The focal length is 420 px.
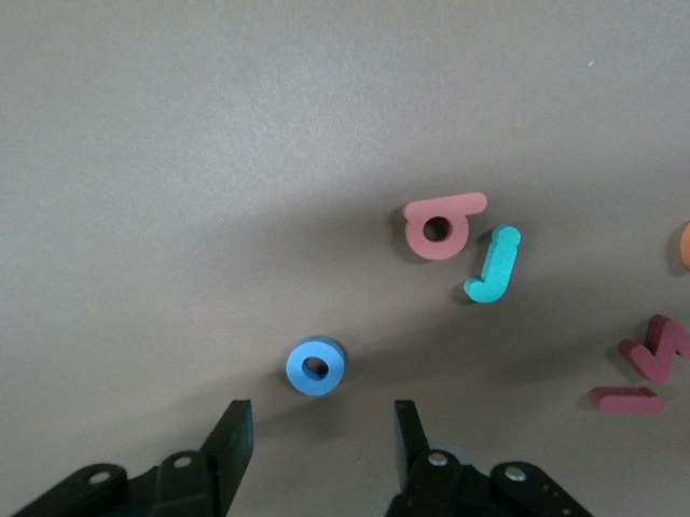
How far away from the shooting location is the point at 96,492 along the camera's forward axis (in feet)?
0.325

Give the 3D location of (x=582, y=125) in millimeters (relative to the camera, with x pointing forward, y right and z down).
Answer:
(168, 95, -56)

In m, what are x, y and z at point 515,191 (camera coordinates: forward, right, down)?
(0.173, 0.070, -0.030)

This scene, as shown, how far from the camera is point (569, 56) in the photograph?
0.164 metres

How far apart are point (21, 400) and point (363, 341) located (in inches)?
6.37

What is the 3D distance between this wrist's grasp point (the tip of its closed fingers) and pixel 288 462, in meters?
0.051

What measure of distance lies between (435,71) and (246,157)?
0.273ft

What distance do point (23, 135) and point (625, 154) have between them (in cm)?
24.8

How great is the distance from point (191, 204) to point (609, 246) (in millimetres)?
179

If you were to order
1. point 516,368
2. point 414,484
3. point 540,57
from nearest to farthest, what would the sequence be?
point 414,484 < point 540,57 < point 516,368

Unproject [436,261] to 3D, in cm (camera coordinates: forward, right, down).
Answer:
(17.9, 3.8, -0.1)

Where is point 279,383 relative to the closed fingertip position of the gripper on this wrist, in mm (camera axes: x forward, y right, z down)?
(26, -21, -7)

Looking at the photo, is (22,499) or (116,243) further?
(22,499)

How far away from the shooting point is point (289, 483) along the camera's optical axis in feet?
0.656

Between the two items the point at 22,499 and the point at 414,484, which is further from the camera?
the point at 22,499

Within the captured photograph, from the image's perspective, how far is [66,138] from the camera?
0.171m

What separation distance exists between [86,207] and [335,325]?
118 mm

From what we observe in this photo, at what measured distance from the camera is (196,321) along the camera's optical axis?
185 mm

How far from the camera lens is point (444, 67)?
0.540 ft

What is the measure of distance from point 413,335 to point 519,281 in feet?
0.169

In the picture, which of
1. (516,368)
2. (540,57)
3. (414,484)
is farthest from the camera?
(516,368)

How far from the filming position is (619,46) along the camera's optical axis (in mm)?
163

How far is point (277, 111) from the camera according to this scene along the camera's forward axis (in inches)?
6.63

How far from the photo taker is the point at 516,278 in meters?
0.181

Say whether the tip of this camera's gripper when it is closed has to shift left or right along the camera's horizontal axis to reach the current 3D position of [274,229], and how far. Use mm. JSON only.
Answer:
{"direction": "left", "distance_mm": 21}

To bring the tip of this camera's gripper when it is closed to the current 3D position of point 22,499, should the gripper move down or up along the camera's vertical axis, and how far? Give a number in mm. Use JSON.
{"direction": "down", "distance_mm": 53}

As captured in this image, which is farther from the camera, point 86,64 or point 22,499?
point 22,499
